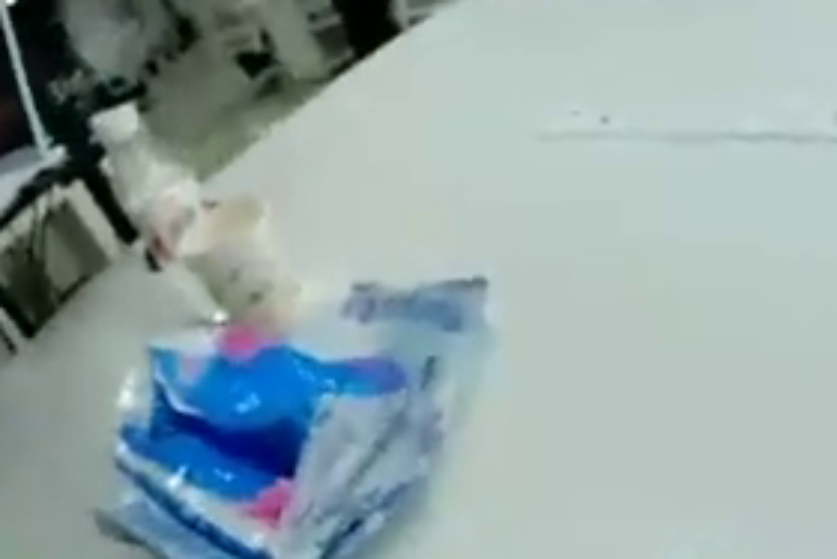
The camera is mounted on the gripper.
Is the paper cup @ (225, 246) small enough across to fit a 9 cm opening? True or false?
true
